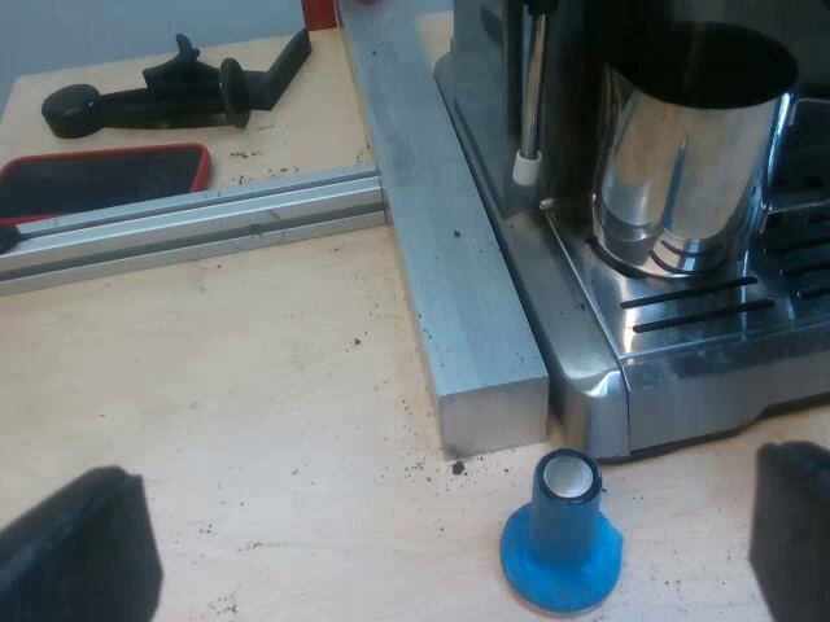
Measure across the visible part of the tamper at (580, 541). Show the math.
Physical span ~ 4.6 cm
Edges: (519, 508), (620, 563)
Span in pixels = sqrt((620 - 519)**2 + (563 - 508)**2) = 115 px
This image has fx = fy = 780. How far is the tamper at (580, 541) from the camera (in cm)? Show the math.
Depth = focal length * physical span / span in pixels = 780 * 4.6 / 115 = 31.2 cm
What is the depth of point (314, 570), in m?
0.342
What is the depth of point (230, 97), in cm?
56.3
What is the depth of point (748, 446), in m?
0.369
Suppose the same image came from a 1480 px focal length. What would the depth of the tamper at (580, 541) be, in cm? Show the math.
Depth = focal length * physical span / span in pixels = 1480 * 4.6 / 115 = 59.2 cm
